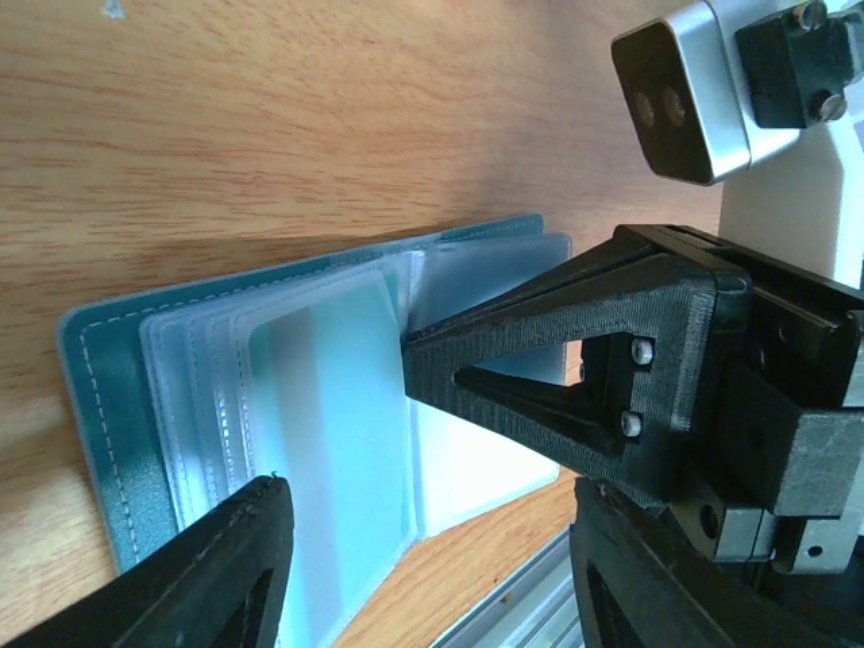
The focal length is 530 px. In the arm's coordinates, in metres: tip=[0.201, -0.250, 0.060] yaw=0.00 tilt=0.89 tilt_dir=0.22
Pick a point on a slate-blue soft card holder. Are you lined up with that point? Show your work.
Slate-blue soft card holder: pixel (97, 334)
Spot straight below the gripper: (303, 439)
Error right in the picture ~ -0.034 m
Error up in the picture ~ 0.030 m
Picture right, in the arm's axes = (cos(yaw), sin(yaw)) = (cos(0.00), sin(0.00)) = (1.000, 0.000)
Picture up, in the arm's axes = (-sin(yaw), cos(yaw)) = (0.000, 1.000)
Move = error right * picture right + error up * picture up = -0.034 * (1.000, 0.000) + 0.030 * (0.000, 1.000) = (-0.034, 0.030) m
Target = tip + move = (0.201, -0.250) + (-0.034, 0.030) = (0.167, -0.220) m
Length of the move = sqrt((-0.034)**2 + 0.030**2) = 0.045 m
Lined up (within 0.02 m)? 0.045 >= 0.02, so no
